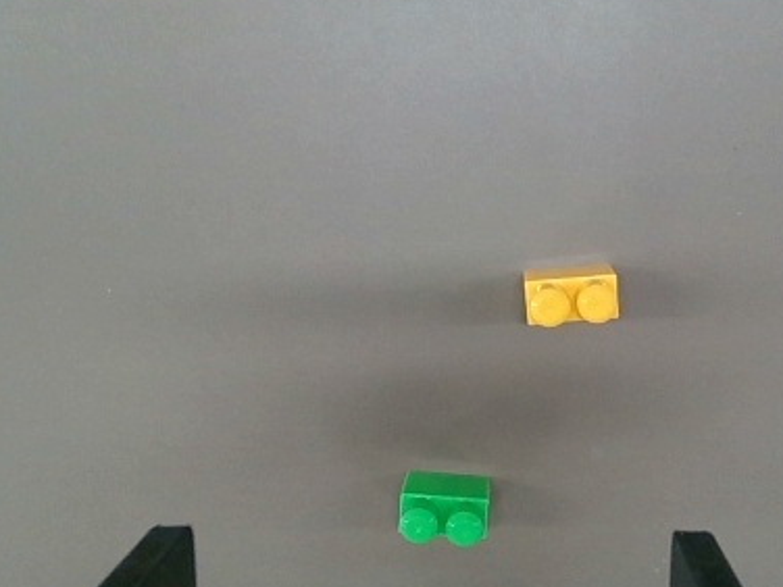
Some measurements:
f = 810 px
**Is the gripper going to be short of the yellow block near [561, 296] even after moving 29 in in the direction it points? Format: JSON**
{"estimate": false}

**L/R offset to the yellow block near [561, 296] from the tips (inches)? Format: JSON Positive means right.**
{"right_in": 2.3}

